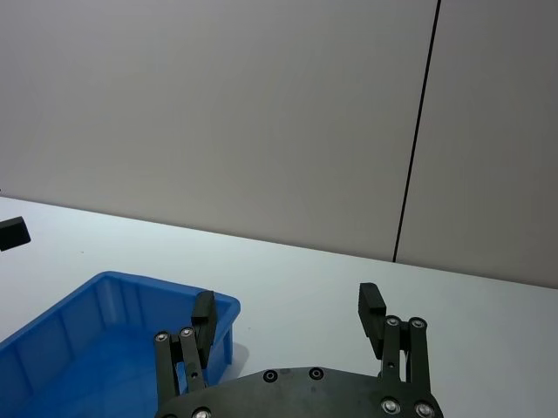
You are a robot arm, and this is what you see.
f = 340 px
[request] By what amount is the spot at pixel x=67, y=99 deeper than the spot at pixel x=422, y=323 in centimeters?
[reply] It's 49.0 cm farther away.
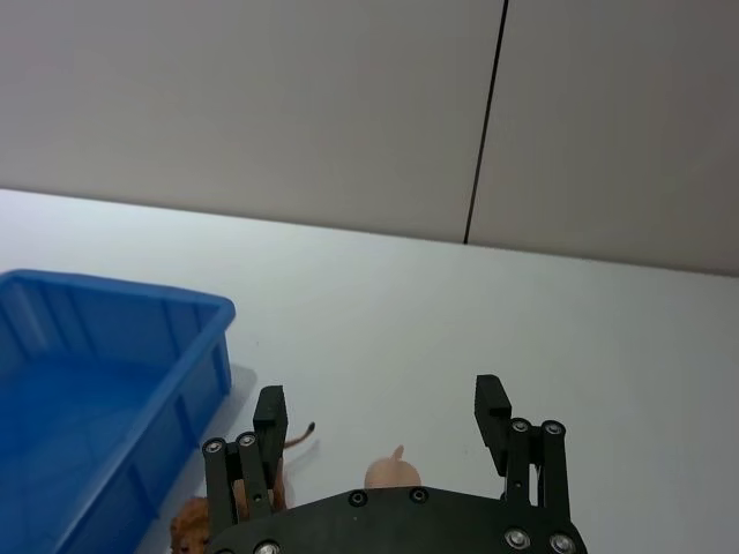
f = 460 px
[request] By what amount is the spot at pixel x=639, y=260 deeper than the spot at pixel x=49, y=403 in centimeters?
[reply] It's 19.4 cm farther away.
